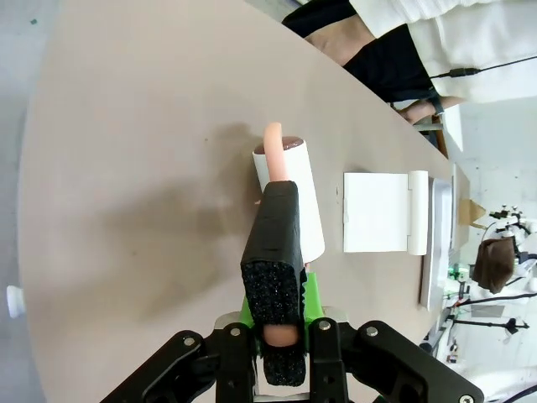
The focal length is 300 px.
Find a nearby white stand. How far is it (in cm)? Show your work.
Location: (378, 211)
Edge pixels: (386, 173), (386, 251)
Apparent size = 251 − 173 = 78 px
Real size ≈ 10.1 cm
Distance = focal length × real size ÷ apparent size = 300 × 10.1 ÷ 78 = 38.8 cm
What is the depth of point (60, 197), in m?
0.14
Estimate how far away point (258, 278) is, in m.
0.11
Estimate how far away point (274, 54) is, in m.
0.27
